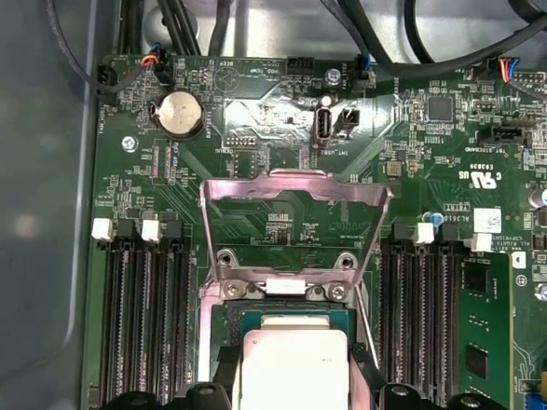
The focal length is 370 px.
depth gap the surface at (x=294, y=405) vs the raised cpu cover at (x=298, y=184):
1.0 inches
depth gap the surface at (x=130, y=379) vs the surface at (x=34, y=258):
1.1 inches
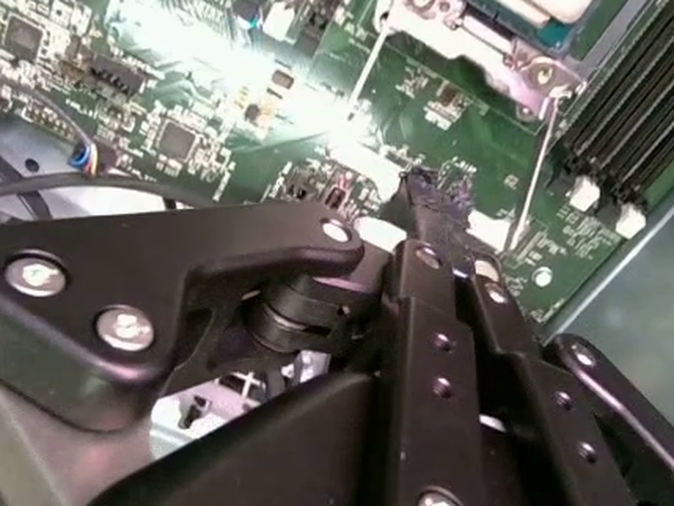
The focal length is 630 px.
depth gap the surface at (x=446, y=3) vs the surface at (x=266, y=308):
3.2 inches
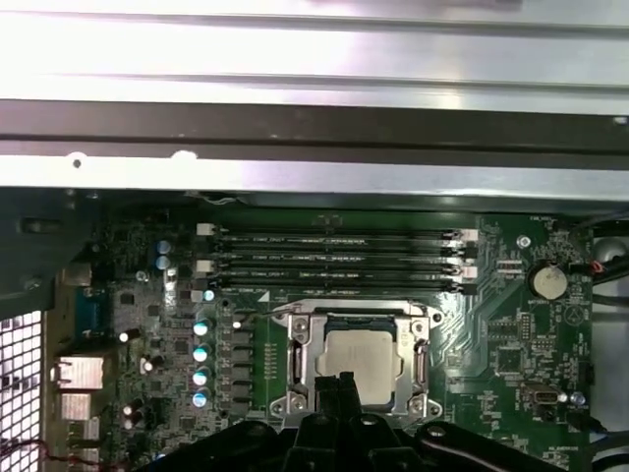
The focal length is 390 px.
depth gap the silvery cpu cover at (x=297, y=344) vs the surface at (x=356, y=142):
5.8 inches
